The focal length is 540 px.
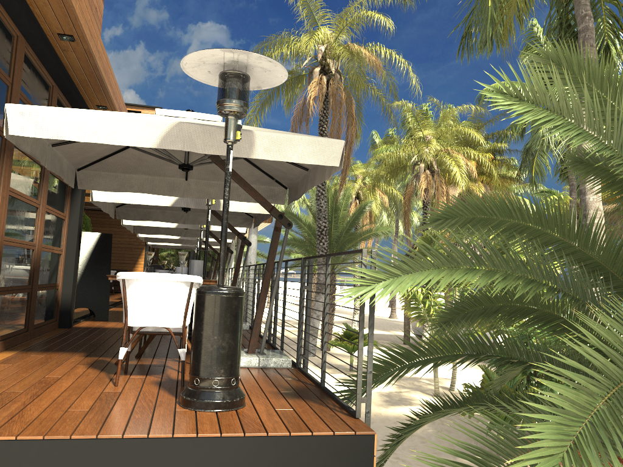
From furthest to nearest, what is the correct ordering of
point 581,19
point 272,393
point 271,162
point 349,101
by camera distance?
point 349,101 → point 581,19 → point 271,162 → point 272,393

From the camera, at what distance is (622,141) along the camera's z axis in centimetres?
285

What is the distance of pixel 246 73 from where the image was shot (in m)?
3.67

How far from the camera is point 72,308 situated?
7226 mm

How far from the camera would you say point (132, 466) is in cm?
261

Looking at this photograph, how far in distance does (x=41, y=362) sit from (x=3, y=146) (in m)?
1.86

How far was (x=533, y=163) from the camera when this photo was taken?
2599cm

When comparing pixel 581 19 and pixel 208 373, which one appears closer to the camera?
pixel 208 373

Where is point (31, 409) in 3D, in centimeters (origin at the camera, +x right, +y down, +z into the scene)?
(-155, 103, 299)

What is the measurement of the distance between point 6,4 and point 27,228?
7.27ft

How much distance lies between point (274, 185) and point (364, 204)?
14487mm

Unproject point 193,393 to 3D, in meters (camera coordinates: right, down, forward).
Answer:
(-0.70, 1.01, 3.19)

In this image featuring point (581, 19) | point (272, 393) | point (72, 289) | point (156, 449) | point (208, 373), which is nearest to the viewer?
point (156, 449)

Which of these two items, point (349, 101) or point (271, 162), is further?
point (349, 101)

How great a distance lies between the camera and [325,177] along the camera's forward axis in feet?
15.4

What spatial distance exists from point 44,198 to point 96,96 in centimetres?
165

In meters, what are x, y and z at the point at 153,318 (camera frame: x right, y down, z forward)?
(-1.12, 0.68, 3.81)

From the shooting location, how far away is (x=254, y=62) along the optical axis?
3477 millimetres

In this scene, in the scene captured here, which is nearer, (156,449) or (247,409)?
(156,449)

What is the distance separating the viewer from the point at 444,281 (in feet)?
10.0

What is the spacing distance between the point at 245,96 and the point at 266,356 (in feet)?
7.95

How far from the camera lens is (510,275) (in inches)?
123

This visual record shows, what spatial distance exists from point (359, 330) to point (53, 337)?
441 cm
